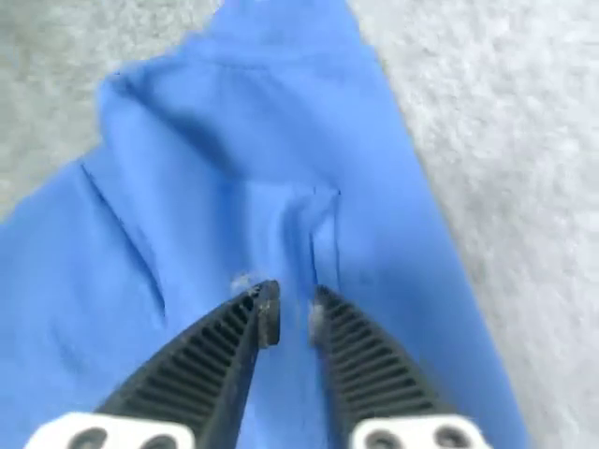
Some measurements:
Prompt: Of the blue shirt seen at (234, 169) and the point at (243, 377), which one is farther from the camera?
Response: the blue shirt seen at (234, 169)

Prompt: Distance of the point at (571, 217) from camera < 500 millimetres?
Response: yes

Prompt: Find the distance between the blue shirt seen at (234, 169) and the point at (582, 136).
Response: 161 millimetres

